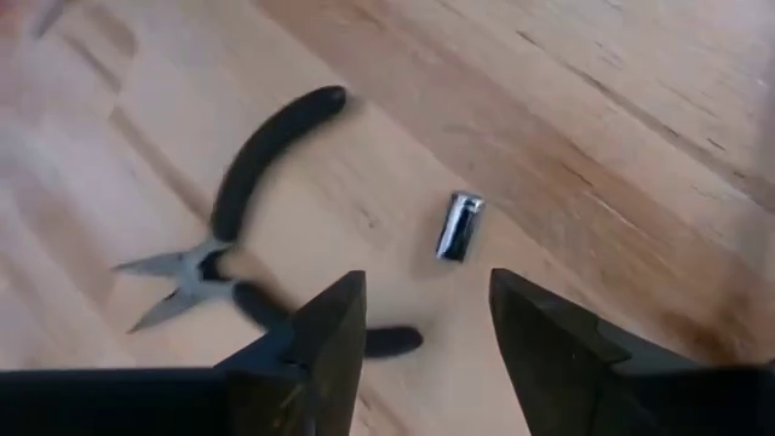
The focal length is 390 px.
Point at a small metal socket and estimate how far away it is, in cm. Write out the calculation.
Pixel: (466, 204)
Edge pixels: (450, 259), (469, 194)
Span in pixels = √((469 - 450)² + (259 - 194)²) = 68 px
True span ≈ 2.2 cm
Distance from the camera = focal length × true span / span in pixels = 390 × 2.2 / 68 = 12.6 cm
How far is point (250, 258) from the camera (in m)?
0.163
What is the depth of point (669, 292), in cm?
10.9
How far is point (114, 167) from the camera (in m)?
0.189
